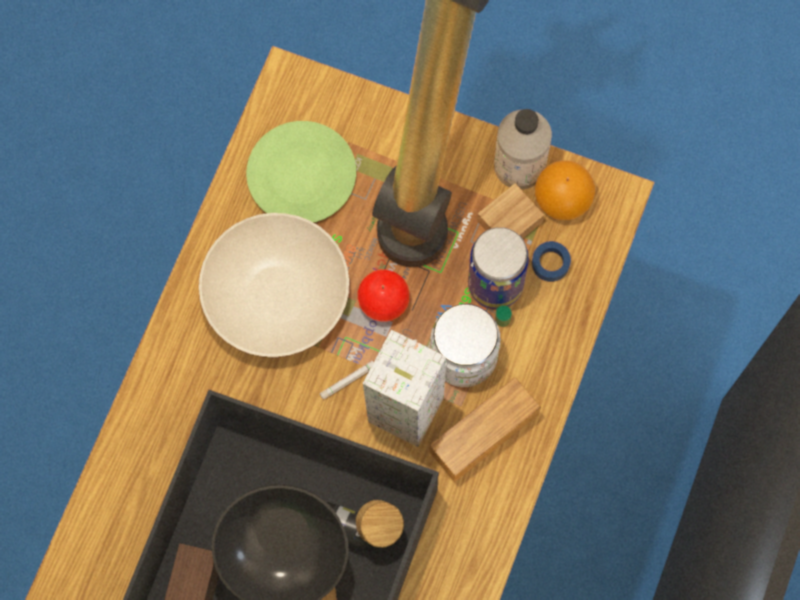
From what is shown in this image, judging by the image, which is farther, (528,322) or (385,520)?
(528,322)

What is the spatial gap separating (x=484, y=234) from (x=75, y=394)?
1.285 m

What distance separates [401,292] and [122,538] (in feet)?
1.548

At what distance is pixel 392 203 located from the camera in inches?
84.53

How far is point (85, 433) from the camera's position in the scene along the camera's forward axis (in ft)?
10.414

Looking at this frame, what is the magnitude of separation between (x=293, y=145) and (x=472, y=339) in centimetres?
39.2

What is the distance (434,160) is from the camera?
204.9 cm

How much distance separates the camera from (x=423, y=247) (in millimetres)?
2251

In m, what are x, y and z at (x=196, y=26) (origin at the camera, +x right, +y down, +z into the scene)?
(-0.401, -0.539, 3.403)

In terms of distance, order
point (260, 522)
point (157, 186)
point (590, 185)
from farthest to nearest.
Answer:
point (157, 186)
point (590, 185)
point (260, 522)

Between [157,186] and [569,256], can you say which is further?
[157,186]

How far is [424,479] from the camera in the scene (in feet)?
7.005

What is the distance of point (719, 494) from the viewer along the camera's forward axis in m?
2.601

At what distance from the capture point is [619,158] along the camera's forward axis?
331.4 cm

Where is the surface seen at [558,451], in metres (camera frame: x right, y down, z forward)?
(0.290, 0.277, 3.154)

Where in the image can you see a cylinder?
(503, 316)

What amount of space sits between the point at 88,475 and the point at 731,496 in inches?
35.23

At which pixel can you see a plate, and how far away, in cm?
(301,170), 231.7 cm

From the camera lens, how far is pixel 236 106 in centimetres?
335.4
